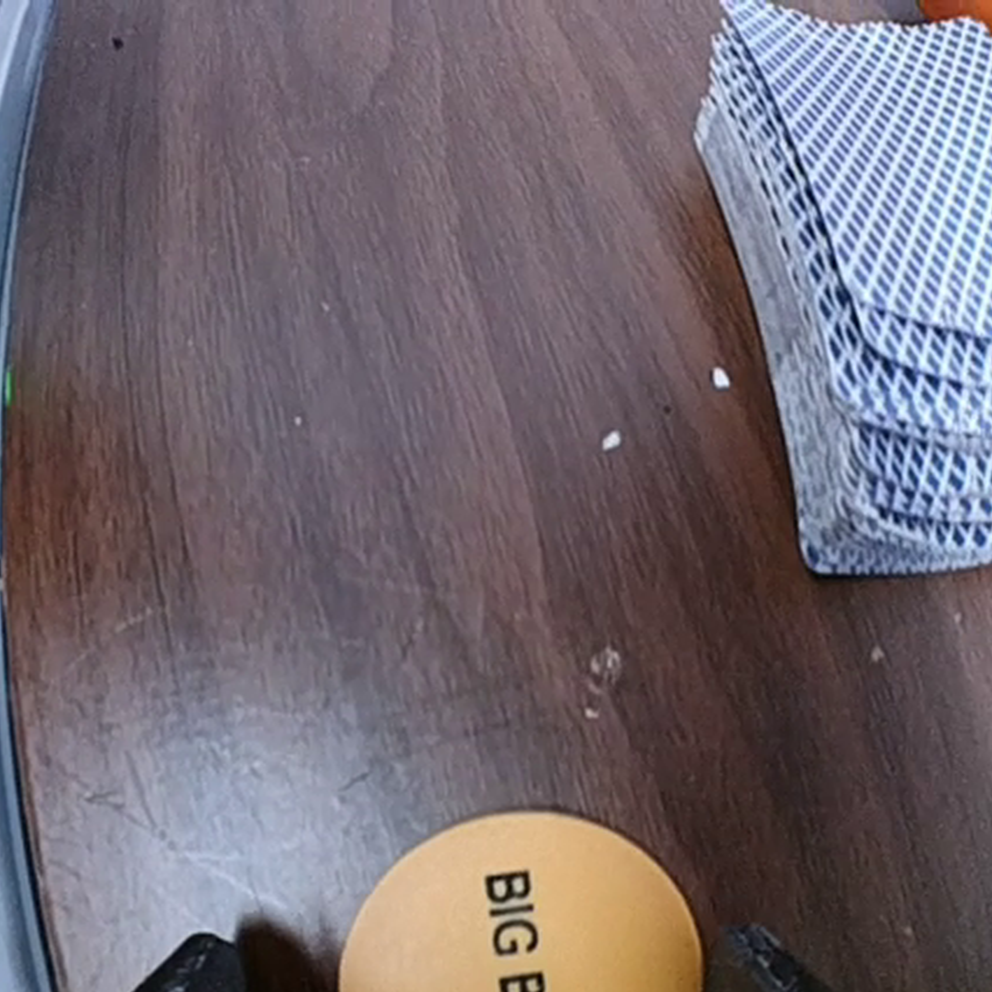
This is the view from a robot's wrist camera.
How far to the left or right of where the gripper is pointing is the orange disc near (525, 955)?
Right: 0.7 centimetres.
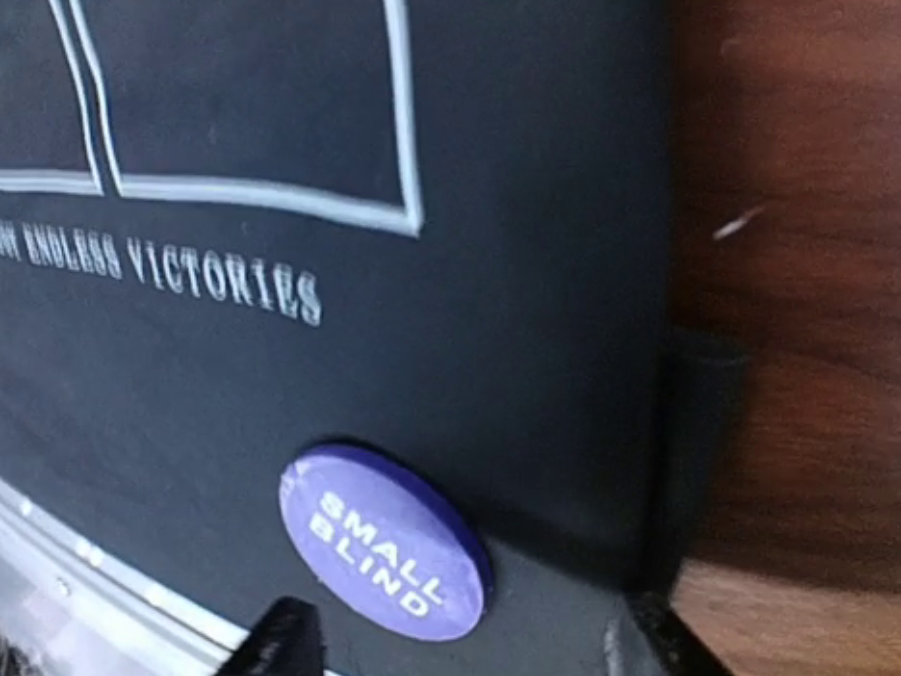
How far to the left or right of where the gripper is pointing is the purple disc?
Left: 1.6 centimetres.
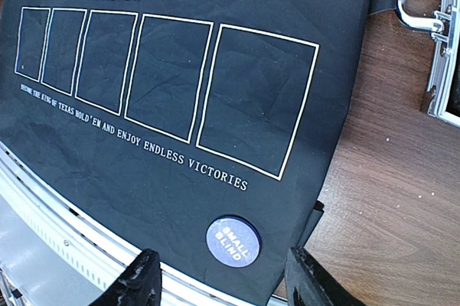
How far to the left or right of where the gripper is pointing is the purple disc?
Right: 1.0 centimetres.
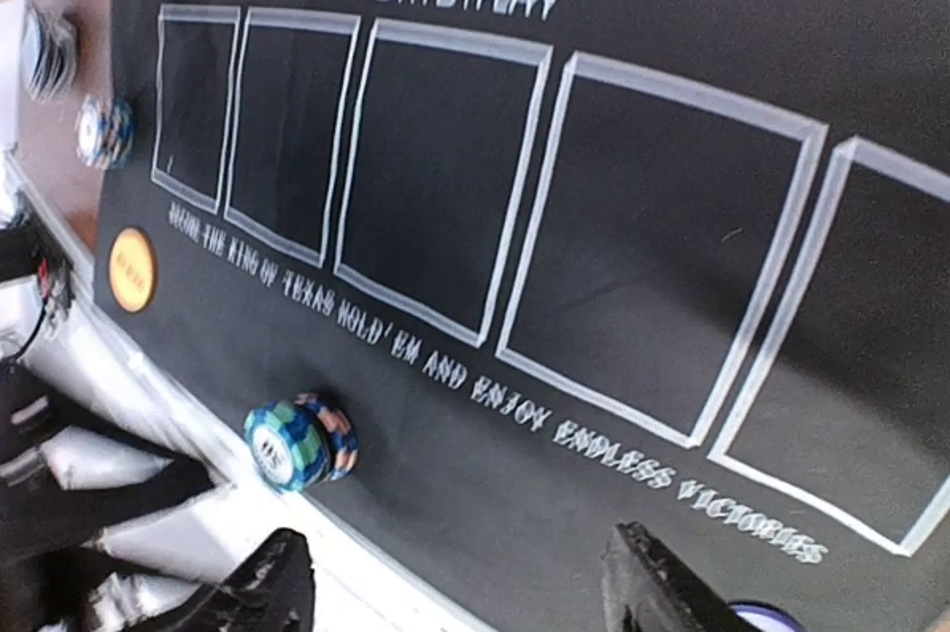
How far to the left or right of where the gripper is pointing is the orange disc near (132, 259)?
Left: 20.6 centimetres.
